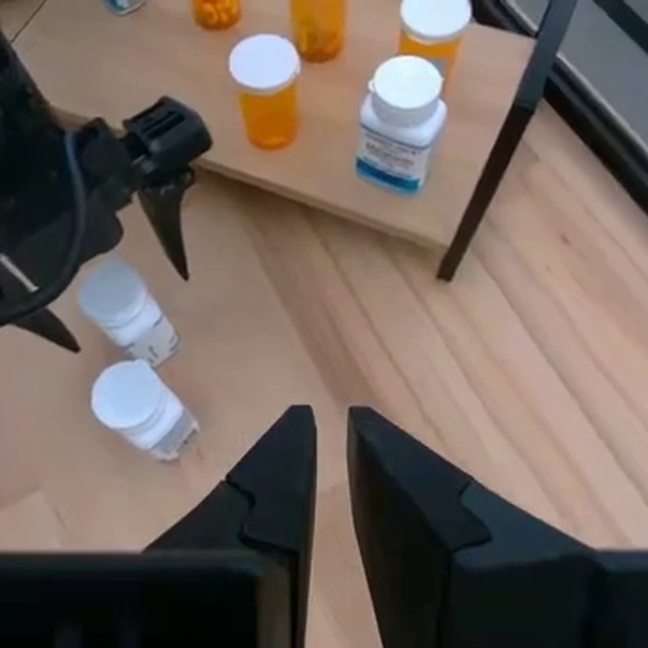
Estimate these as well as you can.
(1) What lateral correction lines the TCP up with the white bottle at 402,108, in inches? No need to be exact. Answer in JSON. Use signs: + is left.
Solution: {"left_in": -2}
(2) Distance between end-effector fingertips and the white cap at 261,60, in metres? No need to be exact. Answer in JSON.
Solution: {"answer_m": 0.32}
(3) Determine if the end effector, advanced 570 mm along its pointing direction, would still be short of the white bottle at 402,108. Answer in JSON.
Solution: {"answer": false}
